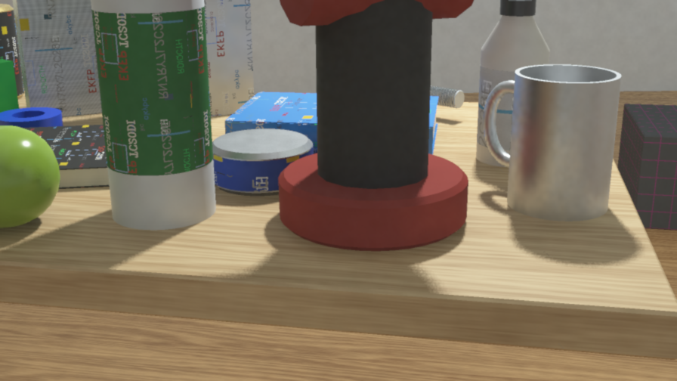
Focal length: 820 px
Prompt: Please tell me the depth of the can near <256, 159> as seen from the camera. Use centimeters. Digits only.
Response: 63.4

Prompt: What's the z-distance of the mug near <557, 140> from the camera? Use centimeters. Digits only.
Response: 57.3

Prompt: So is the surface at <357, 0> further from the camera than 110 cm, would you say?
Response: nope

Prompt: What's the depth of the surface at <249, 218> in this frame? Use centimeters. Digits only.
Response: 60.1

